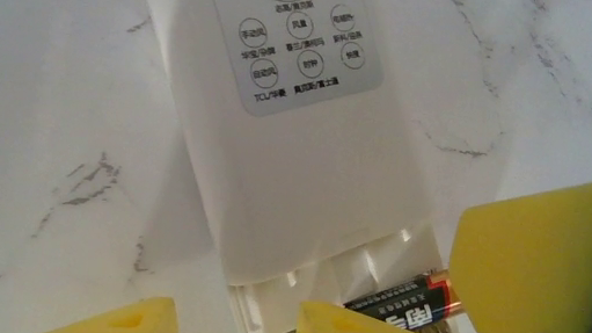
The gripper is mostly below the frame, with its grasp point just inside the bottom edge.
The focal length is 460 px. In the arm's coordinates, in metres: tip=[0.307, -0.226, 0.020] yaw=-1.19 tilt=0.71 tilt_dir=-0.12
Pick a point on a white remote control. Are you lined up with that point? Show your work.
White remote control: at (261, 0)
Where the gripper would land, going straight down: (234, 320)
Error right in the image ≈ 0.001 m
Error up in the image ≈ 0.066 m
Image right, in the arm's axes = (cos(yaw), sin(yaw)) = (cos(-1.19), sin(-1.19)) = (0.372, -0.928)
Image up, in the arm's axes = (-sin(yaw), cos(yaw)) = (0.928, 0.372)
Move = error right * image right + error up * image up = 0.001 * (0.372, -0.928) + 0.066 * (0.928, 0.372) = (0.062, 0.024) m
Goal = tip + move = (0.307, -0.226) + (0.062, 0.024) = (0.369, -0.202) m
Length of the move = sqrt(0.062^2 + 0.024^2) = 0.066 m
Lined up (within 0.02 m)? 0.066 >= 0.02, so no
